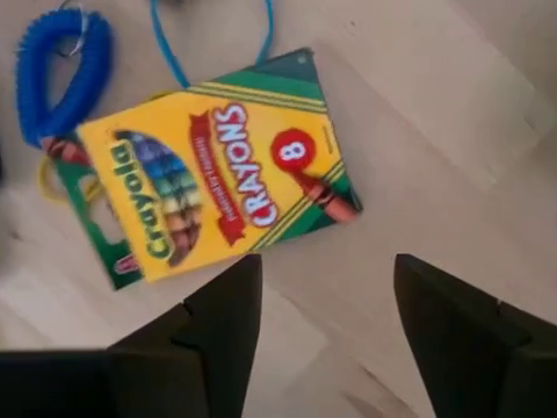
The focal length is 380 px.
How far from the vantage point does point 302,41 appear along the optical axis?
159 millimetres

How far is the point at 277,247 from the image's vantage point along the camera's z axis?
0.559ft

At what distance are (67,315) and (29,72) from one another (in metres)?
0.110

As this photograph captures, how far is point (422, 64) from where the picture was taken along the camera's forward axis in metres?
0.155

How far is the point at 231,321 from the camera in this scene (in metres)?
0.072

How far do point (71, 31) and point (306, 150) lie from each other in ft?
0.363

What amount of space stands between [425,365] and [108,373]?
7.4cm

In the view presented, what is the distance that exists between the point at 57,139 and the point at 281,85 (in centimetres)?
9.9

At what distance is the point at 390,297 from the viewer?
169mm

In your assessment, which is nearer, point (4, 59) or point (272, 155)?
point (272, 155)

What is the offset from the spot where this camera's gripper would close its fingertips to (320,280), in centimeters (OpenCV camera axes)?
(0.3, 1.4, 6.2)

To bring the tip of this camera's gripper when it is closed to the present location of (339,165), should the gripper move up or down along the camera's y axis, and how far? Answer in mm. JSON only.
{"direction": "up", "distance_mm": 36}

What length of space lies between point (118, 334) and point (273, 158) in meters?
0.114

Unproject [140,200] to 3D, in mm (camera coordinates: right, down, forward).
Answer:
(-56, -4, 158)

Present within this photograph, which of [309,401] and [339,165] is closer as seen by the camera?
[339,165]

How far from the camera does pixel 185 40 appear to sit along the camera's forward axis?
0.534ft

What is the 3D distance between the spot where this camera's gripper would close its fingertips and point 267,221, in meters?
0.054

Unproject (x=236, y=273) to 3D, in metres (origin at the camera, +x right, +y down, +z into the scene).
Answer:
(-0.010, 0.015, 0.090)

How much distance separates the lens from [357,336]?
0.566 ft

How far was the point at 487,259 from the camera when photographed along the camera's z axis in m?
0.162

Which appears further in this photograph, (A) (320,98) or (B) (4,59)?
(B) (4,59)

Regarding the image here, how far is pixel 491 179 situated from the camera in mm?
158

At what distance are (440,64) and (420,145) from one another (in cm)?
3.5

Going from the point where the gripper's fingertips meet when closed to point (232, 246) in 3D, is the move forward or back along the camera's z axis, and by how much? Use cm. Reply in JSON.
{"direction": "forward", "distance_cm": 5.1}

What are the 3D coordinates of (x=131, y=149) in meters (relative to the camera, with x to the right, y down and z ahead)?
(-0.059, -0.024, 0.154)
